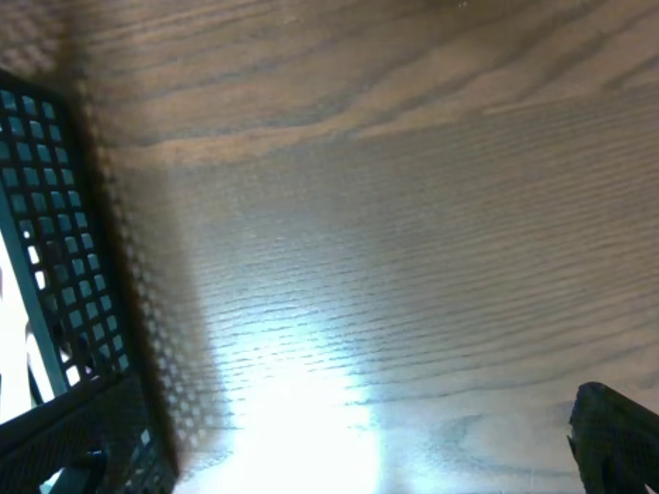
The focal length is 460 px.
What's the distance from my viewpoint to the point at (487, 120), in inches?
Roughly 9.9 inches.
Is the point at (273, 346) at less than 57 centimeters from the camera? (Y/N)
Y
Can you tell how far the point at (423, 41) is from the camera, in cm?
Its depth is about 24.9 centimeters.
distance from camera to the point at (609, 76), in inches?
Its depth is about 9.5 inches.
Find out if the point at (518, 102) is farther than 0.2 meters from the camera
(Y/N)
Y
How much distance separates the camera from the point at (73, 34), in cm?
26.9 centimeters or so.
